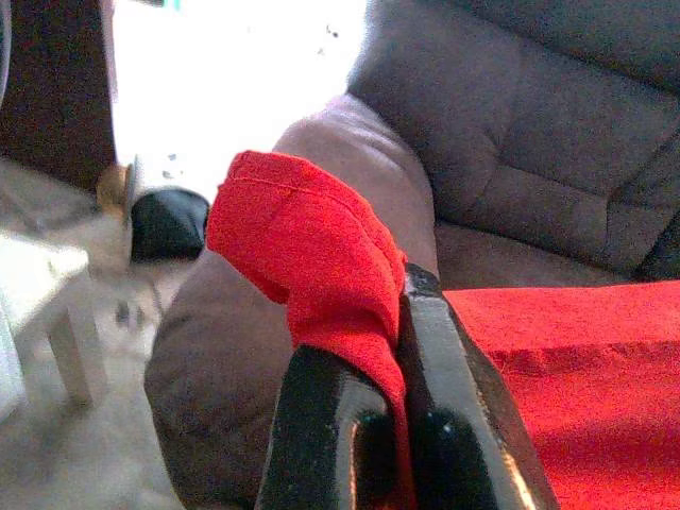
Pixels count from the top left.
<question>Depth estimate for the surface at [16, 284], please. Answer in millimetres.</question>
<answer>The estimated depth of the surface at [16, 284] from the camera is 524 millimetres.</answer>
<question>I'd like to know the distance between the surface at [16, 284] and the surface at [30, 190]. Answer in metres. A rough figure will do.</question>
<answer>The surface at [30, 190] lies at a distance from the surface at [16, 284] of about 0.69 metres.</answer>
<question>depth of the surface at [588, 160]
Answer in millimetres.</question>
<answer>The surface at [588, 160] sits 705 millimetres from the camera.</answer>
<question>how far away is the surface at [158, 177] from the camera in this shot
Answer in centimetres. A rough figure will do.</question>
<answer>The camera sees the surface at [158, 177] at a depth of 89 centimetres.</answer>
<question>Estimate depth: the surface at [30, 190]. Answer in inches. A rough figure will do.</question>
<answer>The camera sees the surface at [30, 190] at a depth of 42 inches.</answer>
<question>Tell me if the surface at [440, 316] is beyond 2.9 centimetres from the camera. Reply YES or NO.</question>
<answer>YES</answer>
